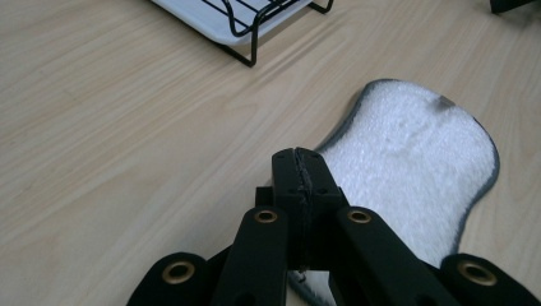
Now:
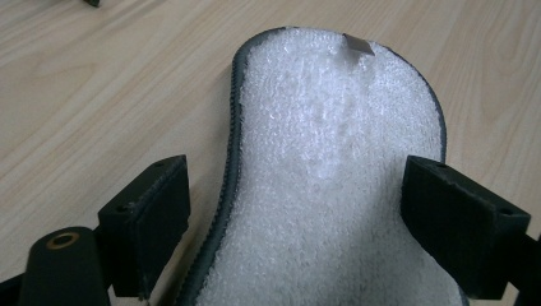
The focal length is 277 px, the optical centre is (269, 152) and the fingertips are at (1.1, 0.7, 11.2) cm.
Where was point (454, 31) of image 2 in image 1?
[495, 91]
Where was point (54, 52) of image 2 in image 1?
[230, 96]
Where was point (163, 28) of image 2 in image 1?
[294, 83]
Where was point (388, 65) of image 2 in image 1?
[464, 121]
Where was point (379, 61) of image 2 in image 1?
[458, 116]
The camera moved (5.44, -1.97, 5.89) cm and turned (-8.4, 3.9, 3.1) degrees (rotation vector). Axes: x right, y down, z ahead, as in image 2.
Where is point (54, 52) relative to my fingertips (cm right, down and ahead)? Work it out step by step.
In image 1: (230, 96)
Lens distortion: small
Without the rotation = (230, 96) rotated by (8.4, -3.9, -3.1) degrees = (204, 54)
Disparity in x = 204 - 54 = 150 px
Pixels from centre = 204 - 269 = -65 px
Depth = (focal length * move right - pixels from centre * move ahead) / disparity = (277 * 5.44 - (-65) * 5.89) / 150 = (1506.88 - (-382.85)) / 150 = 1889.73 / 150 = 12.6 cm
Right of the camera = (x - centre x) * depth / focal length = (54 - 269) * 12.6 / 277 = -9.8 cm
Down from the camera = (y - centre y) * depth / focal length = (52 - 152) * 12.6 / 277 = -4.5 cm
From the fingertips = (right, down, depth) - fingertips = (-9.8, -4.5, 12.6) - (1.1, 0.7, 11.2) = (-10.9, -5.2, 1.4) cm
Is that point where the fingertips would close? no
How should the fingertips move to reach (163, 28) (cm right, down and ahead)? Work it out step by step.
In image 1: (294, 83)
Lens distortion: small
Without the rotation = (294, 83) rotated by (8.4, -3.9, -3.1) degrees = (271, 37)
Disparity in x = 271 - 163 = 108 px
Pixels from centre = 271 - 269 = 2 px
Depth = (focal length * move right - pixels from centre * move ahead) / disparity = (277 * 5.44 - 2 * 5.89) / 108 = (1506.88 - 11.78) / 108 = 1495.1 / 108 = 13.8 cm
Right of the camera = (x - centre x) * depth / focal length = (163 - 269) * 13.8 / 277 = -5.3 cm
Down from the camera = (y - centre y) * depth / focal length = (28 - 152) * 13.8 / 277 = -6.2 cm
From the fingertips = (right, down, depth) - fingertips = (-5.3, -6.2, 13.8) - (1.1, 0.7, 11.2) = (-6.4, -6.9, 2.6) cm
Is that point where the fingertips would close? no
